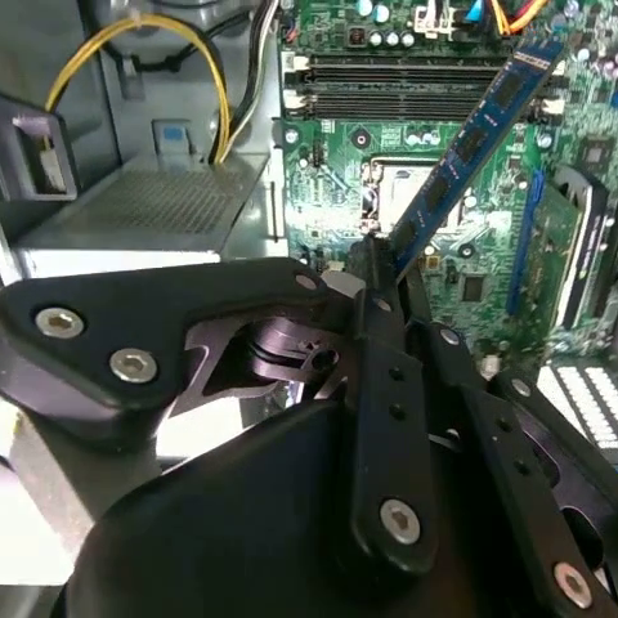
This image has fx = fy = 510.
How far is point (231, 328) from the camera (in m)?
0.100
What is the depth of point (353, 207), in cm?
33.9
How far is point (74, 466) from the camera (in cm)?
6.8
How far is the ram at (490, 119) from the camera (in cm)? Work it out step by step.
Real span ≈ 7.2 cm
Edges: (393, 252), (549, 39)
Span in pixels = √((549 − 393)² + (252 − 39)²) = 264 px
Depth = focal length × real span ÷ span in pixels = 510 × 7.2 ÷ 264 = 13.9 cm
